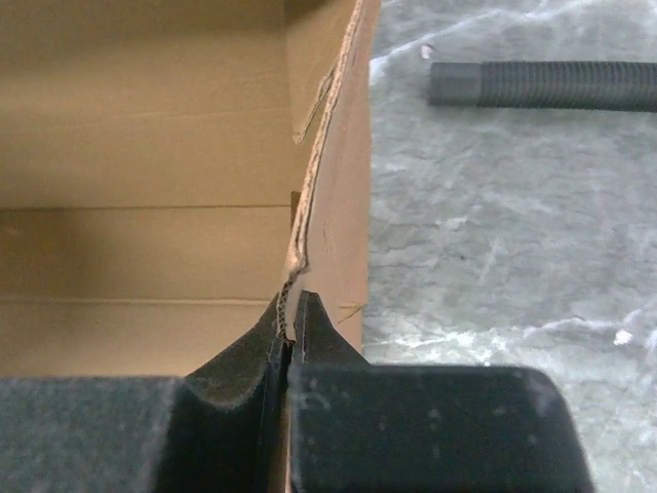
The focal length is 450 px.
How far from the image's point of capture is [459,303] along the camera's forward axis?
0.26m

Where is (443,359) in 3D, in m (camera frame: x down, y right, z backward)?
(0.064, 0.065, -0.255)

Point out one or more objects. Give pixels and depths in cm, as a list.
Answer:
- black corrugated hose (591, 86): 23.6 cm

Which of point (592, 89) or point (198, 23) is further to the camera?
point (592, 89)

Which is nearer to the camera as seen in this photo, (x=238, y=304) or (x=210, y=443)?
(x=210, y=443)

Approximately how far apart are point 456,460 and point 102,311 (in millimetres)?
282

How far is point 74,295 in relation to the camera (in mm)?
270

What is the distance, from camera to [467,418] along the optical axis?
0.03 metres

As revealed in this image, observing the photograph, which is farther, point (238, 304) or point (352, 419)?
point (238, 304)

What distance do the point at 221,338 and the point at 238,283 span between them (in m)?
0.03

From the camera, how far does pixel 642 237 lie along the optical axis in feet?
0.81

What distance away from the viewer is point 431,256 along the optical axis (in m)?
0.26

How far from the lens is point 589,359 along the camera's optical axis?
0.809 feet

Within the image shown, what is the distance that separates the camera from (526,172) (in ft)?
0.84

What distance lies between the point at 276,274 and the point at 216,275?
3.7 cm

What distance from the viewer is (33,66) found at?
0.520 feet

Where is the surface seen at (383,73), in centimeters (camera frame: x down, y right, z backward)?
(-10.4, 3.3, -26.8)

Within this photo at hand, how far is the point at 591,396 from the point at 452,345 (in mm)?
78
